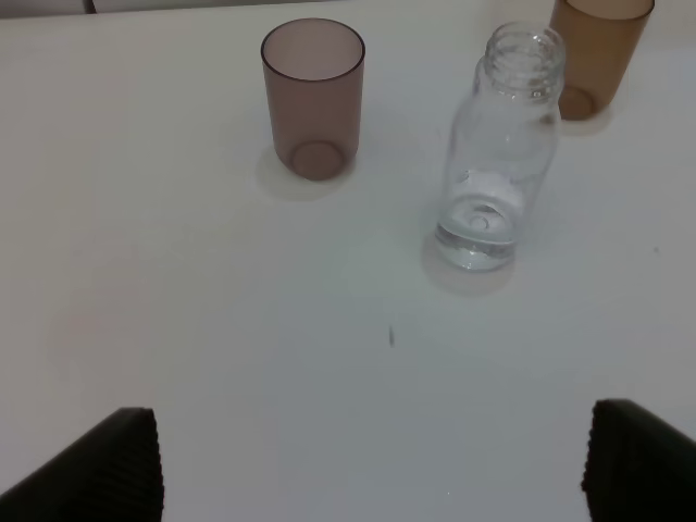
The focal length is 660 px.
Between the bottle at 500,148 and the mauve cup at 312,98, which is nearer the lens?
the bottle
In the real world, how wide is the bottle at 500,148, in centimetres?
approx. 5.7 cm
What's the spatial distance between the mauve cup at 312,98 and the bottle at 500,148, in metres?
approx. 0.127 m
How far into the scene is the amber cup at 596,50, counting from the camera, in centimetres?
approx. 46.9 cm
